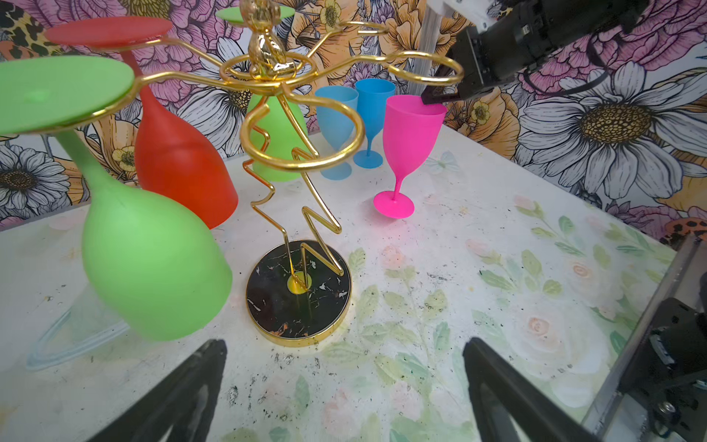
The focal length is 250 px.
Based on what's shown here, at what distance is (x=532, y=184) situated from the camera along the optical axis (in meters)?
0.580

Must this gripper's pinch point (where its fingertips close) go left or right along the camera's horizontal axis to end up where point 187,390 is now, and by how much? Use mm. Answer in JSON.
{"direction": "left", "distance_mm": 45}

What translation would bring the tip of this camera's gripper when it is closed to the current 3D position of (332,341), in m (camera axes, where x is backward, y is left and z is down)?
(-0.240, 0.015, 0.111)

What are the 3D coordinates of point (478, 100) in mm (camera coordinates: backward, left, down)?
(-734, -397, -311)

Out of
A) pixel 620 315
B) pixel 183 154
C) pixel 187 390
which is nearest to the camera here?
pixel 187 390

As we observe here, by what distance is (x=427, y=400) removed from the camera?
0.293 meters

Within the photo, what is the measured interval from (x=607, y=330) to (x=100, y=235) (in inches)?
22.77

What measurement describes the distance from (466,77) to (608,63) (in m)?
0.471

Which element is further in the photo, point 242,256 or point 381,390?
point 242,256

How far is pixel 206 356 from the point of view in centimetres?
8.3

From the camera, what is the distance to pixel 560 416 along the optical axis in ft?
0.205

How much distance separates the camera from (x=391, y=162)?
40.1 centimetres

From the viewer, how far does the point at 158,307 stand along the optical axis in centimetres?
16.8

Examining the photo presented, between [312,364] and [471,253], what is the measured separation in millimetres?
313

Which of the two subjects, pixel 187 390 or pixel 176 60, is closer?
pixel 187 390

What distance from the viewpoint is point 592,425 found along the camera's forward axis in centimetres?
28.4

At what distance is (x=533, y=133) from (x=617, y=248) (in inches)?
12.62

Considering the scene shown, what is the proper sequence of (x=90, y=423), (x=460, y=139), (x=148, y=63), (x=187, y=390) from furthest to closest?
(x=460, y=139)
(x=148, y=63)
(x=90, y=423)
(x=187, y=390)

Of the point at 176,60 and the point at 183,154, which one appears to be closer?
the point at 183,154

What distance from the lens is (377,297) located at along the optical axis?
1.239 feet

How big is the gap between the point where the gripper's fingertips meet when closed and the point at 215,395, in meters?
0.047

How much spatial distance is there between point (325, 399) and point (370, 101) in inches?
18.43

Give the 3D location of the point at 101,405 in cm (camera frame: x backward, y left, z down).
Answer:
(-28.1, 27.4, 20.4)

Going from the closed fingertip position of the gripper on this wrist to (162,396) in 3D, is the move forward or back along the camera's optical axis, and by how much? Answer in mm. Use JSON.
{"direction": "back", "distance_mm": 27}

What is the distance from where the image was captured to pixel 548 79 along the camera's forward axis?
586 mm

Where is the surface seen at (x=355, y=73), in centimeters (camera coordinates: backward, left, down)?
(-72.6, -3.2, -38.0)

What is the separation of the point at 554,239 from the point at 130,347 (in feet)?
2.284
